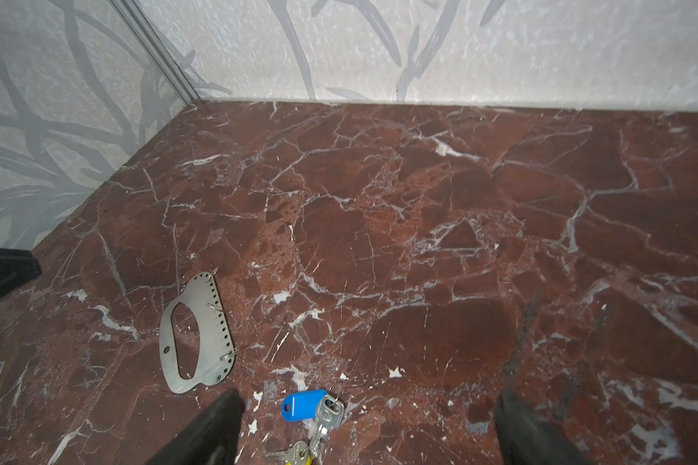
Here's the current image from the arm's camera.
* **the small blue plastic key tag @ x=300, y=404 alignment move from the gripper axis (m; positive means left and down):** 0.058, 0.153
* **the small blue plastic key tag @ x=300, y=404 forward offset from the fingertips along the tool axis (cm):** 10.6
